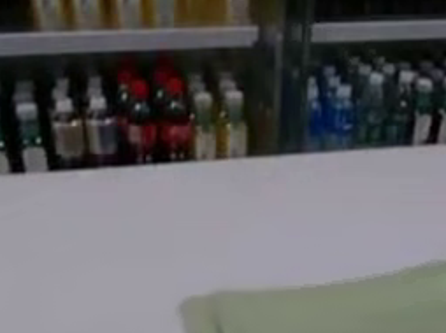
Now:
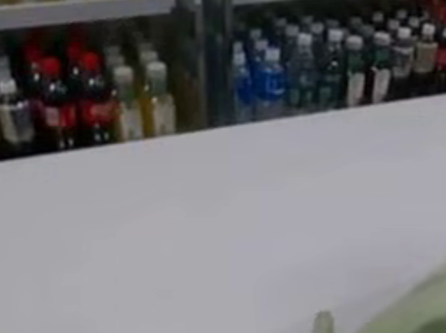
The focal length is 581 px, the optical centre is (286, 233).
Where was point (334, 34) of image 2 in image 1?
[405, 75]
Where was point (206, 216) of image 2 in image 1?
[278, 231]
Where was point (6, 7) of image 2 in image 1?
[104, 33]
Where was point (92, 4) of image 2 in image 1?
[181, 34]
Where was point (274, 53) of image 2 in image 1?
[346, 90]
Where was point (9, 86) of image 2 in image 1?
[99, 103]
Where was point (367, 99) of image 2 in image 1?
[433, 139]
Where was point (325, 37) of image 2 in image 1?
[396, 78]
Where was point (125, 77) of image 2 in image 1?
[204, 103]
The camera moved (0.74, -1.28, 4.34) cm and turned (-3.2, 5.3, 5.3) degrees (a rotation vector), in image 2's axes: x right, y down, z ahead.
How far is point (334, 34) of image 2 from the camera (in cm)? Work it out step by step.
In image 1: (405, 75)
Lens distortion: small
Without the rotation = (405, 75) rotated by (3.2, -5.3, -5.3) degrees = (335, 34)
Disparity in x = 335 - 334 = 1 px, too small to triangulate
Estimated depth ≈ 134.2 cm
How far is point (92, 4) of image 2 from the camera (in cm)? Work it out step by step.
In image 1: (181, 34)
Lens distortion: small
Without the rotation = (181, 34) rotated by (3.2, -5.3, -5.3) degrees = (101, 6)
Disparity in x = 101 - 92 = 9 px, too small to triangulate
Estimated depth ≈ 105.5 cm
